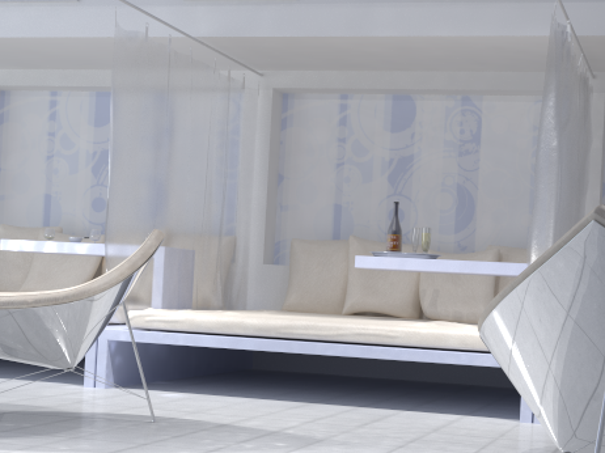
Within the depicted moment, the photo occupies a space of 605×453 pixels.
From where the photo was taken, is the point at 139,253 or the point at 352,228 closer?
the point at 139,253

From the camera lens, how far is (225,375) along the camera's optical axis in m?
7.12

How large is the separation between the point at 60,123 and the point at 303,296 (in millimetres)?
2377

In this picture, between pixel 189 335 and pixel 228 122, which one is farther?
pixel 228 122

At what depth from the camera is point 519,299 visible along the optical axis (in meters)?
2.48

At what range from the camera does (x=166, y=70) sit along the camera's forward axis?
6554mm

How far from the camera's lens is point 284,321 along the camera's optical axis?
5626 millimetres

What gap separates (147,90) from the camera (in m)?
6.39

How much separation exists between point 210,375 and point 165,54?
193cm

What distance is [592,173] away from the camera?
714cm

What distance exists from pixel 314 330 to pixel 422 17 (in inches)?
79.5

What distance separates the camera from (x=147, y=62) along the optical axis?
20.9ft

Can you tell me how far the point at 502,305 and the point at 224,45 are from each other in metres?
4.88

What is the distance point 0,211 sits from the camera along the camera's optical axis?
872 centimetres

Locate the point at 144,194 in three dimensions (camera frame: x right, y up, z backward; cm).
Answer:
(-84, 17, -633)

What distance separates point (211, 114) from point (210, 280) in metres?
1.01

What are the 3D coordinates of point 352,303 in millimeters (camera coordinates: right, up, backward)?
(319, -484, -7305)

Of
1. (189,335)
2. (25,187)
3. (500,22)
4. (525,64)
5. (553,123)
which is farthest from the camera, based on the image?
(25,187)

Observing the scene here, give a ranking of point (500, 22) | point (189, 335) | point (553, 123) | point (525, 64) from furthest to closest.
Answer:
point (525, 64) → point (500, 22) → point (189, 335) → point (553, 123)

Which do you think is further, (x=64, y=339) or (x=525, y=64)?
(x=525, y=64)

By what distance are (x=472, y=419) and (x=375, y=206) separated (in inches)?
110

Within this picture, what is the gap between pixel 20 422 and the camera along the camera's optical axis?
14.5 ft

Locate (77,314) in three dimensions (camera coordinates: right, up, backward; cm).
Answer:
(-80, -32, -421)
